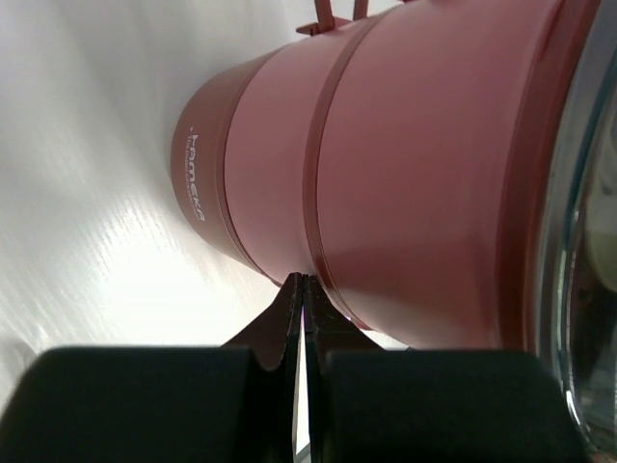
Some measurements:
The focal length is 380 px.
ok so the spot at x=321, y=308 and the spot at x=514, y=167, which one is further away from the camera in this shot the spot at x=321, y=308
How far does the camera sit from the spot at x=124, y=108? 23.2 cm
How far from the camera would you say the spot at x=433, y=445 is? 2.9 cm
